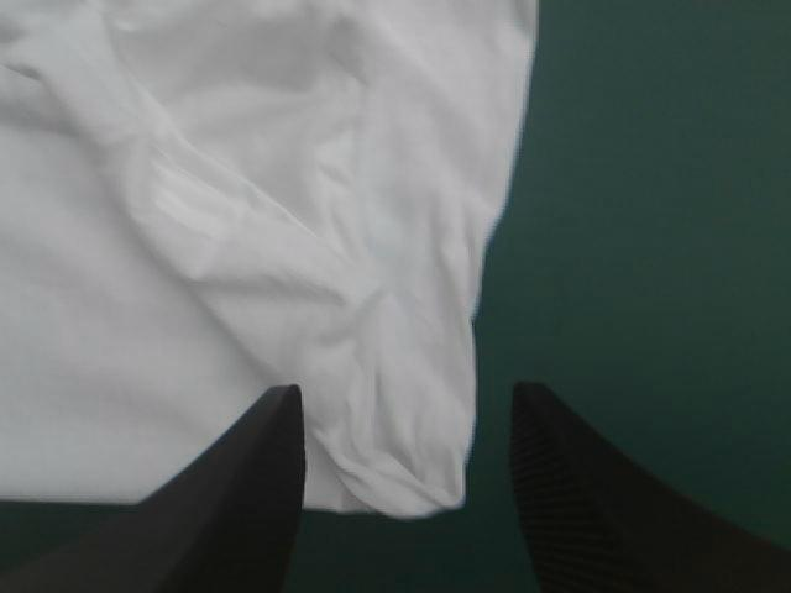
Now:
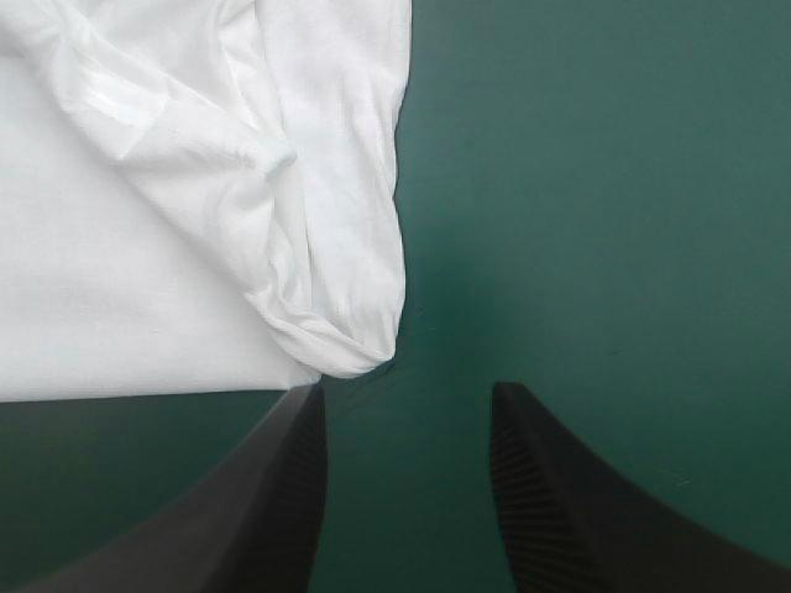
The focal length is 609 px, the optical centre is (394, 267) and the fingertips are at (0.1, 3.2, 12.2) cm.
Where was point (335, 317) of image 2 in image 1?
[398, 446]
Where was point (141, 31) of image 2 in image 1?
[226, 134]
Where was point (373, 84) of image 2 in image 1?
[467, 212]
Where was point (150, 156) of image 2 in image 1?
[227, 279]
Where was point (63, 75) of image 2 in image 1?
[136, 180]
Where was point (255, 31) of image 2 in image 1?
[352, 149]
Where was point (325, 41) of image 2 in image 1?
[422, 161]
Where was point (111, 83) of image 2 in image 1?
[185, 183]
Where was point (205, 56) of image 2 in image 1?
[298, 172]
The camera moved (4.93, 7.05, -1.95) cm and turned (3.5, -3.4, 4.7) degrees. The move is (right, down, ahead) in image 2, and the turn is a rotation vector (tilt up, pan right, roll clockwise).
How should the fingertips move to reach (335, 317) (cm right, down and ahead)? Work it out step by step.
Match in image 1: (398, 446)
Lens distortion: small
Corrected for the turn = (398, 446) rotated by (-3.5, 3.4, -4.7) degrees = (451, 485)
Disparity in y = 485 - 317 = 168 px
Pixels from centre = 485 - 267 = 218 px
Depth = (focal length * move down - pixels from centre * move ahead) / disparity = (609 * 7.05 - 218 * (-1.95)) / 168 = (4293.45 - (-425.1)) / 168 = 4718.55 / 168 = 28.1 cm
Right of the camera = (x - centre x) * depth / focal length = (335 - 394) * 28.1 / 609 = -2.7 cm
Down from the camera = (y - centre y) * depth / focal length = (317 - 267) * 28.1 / 609 = 2.3 cm
From the fingertips = (right, down, depth) - fingertips = (-2.7, 2.3, 28.1) - (0.1, 3.2, 12.2) = (-2.8, -0.9, 15.9) cm
Is that point where the fingertips would close? no
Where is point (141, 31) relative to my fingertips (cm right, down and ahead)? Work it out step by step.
Match in image 1: (226, 134)
Lens distortion: small
Corrected for the turn = (226, 134) rotated by (-3.5, 3.4, -4.7) degrees = (257, 186)
Disparity in y = 186 - 31 = 155 px
Pixels from centre = 186 - 267 = -81 px
Depth = (focal length * move down - pixels from centre * move ahead) / disparity = (609 * 7.05 - (-81) * (-1.95)) / 155 = (4293.45 - 157.95) / 155 = 4135.5 / 155 = 26.7 cm
Right of the camera ~ -10.9 cm
Down from the camera ~ -10.2 cm
From the fingertips = (right, down, depth) - fingertips = (-10.9, -10.2, 26.7) - (0.1, 3.2, 12.2) = (-11.0, -13.4, 14.5) cm
Is that point where the fingertips would close? no
